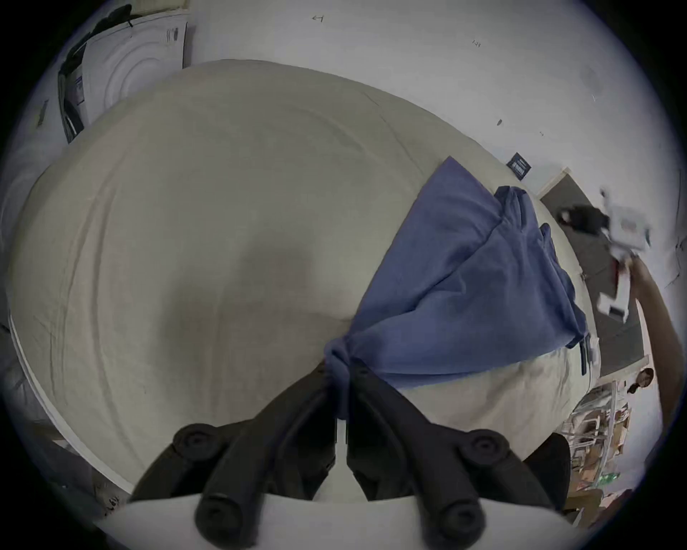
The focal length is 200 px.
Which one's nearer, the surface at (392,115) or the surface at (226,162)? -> the surface at (226,162)
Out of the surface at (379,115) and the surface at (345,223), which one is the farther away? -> the surface at (379,115)
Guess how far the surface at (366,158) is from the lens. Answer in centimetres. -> 23.1 cm
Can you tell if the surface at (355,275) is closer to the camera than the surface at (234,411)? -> no
